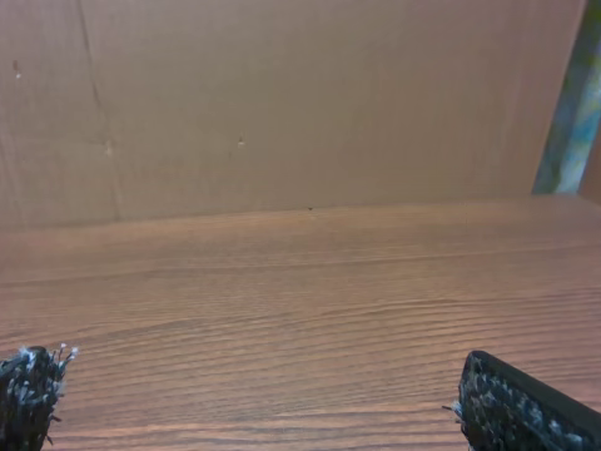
Operator: Between the point at (135, 399) and the point at (477, 363), how far is it in centimetres?
Robot: 29.2
Operator: Between the point at (311, 46) and the point at (113, 375), how far is it in centimetres?
Robot: 46.1
Operator: Between the point at (400, 178) and the point at (545, 226), how far is it in centimetres?
Robot: 20.5
Operator: From where this photo was taken, how far away is the point at (311, 46) in centimetres?
Robot: 54.9
Operator: The point at (400, 178) vs the point at (135, 399), which is nearer the lens?
Robot: point at (135, 399)
